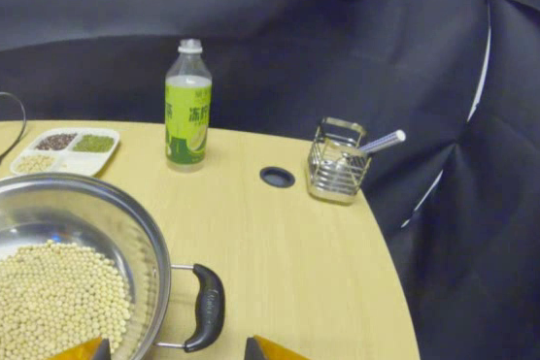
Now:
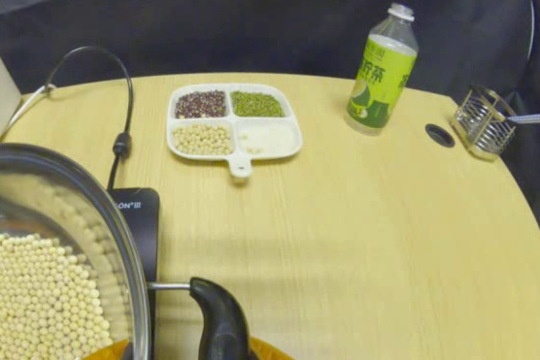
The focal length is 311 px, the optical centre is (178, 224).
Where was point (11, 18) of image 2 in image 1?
out of view
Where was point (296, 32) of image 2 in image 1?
hidden
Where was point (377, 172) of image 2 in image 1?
[158, 198]
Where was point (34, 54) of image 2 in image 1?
out of view
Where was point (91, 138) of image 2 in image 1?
out of view
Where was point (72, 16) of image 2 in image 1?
[12, 68]
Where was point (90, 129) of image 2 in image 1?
out of view
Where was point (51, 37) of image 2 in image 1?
out of view
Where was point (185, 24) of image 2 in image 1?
[87, 81]
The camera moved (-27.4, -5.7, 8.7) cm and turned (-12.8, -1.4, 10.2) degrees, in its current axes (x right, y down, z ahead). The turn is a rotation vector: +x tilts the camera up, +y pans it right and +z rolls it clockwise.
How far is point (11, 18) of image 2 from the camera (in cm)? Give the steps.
Match in image 1: out of view, so can't triangulate
Depth by eye ≈ 37.0 cm
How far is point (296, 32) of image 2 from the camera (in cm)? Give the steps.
Match in image 1: hidden, so can't triangulate
Depth by eye ≈ 44.0 cm
